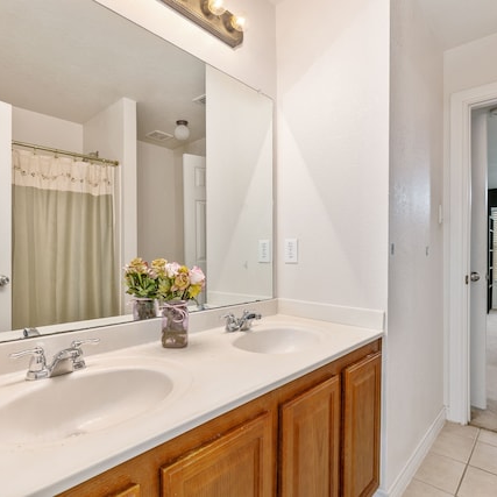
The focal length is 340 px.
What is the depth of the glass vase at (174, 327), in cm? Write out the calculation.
Endpoints: (174, 301), (174, 348)
True span ≈ 16.9 cm
Span in pixels = 348 - 301 = 47 px
Distance = focal length × true span / span in pixels = 340 × 16.9 / 47 = 122.3 cm
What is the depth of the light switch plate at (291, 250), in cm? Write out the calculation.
Endpoints: (291, 238), (291, 263)
True span ≈ 13.8 cm
Span in pixels = 263 - 238 = 25 px
Distance = focal length × true span / span in pixels = 340 × 13.8 / 25 = 187.7 cm
